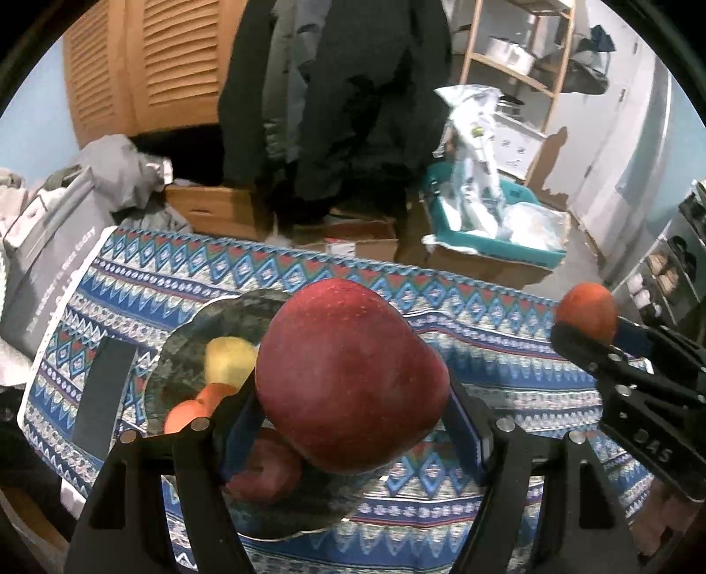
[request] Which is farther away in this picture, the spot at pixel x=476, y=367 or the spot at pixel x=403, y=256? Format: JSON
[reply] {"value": "spot at pixel x=403, y=256"}
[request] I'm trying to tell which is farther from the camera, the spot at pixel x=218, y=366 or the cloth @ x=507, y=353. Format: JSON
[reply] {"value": "cloth @ x=507, y=353"}
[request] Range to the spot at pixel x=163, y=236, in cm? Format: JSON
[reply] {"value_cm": 34.3}
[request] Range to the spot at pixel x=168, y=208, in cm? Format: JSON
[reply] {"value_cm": 70.0}
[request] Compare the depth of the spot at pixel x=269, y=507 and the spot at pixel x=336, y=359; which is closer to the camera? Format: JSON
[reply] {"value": "spot at pixel x=336, y=359"}
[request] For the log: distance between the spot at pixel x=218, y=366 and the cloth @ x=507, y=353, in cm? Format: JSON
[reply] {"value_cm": 34.3}
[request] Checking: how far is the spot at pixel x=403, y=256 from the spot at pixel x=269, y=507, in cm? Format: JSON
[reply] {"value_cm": 63.0}
